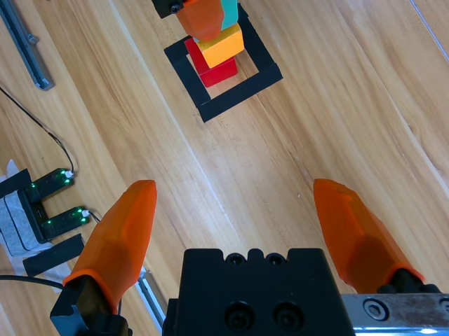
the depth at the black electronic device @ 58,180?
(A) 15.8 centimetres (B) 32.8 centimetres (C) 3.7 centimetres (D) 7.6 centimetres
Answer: B
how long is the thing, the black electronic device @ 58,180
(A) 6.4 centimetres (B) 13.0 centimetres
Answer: A
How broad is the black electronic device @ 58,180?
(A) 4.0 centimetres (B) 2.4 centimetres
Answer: B
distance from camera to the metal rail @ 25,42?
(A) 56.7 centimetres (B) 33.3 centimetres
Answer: B
